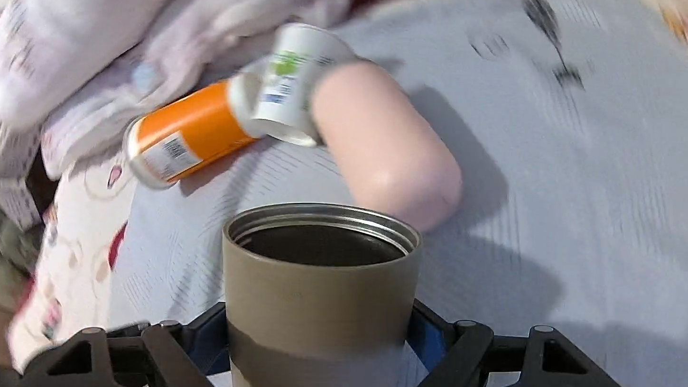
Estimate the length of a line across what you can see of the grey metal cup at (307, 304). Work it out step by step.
Physical span: about 6.4 cm
Edge pixels: (226, 311), (413, 297)
Apparent span = sqrt((413 - 226)^2 + (311 - 297)^2) = 188 px
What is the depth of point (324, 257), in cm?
14.6
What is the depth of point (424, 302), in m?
0.195
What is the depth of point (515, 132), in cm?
20.1
